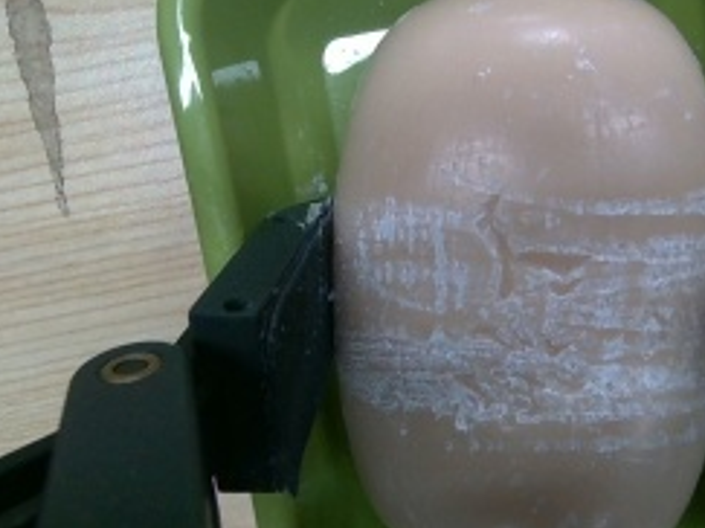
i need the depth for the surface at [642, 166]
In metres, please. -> 0.070 metres
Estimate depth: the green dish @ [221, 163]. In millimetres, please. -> 94 millimetres
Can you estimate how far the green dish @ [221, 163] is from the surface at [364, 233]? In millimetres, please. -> 26 millimetres
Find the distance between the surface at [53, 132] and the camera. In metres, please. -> 0.140 metres
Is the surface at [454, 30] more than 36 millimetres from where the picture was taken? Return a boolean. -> True
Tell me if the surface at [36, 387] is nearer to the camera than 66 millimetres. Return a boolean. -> False
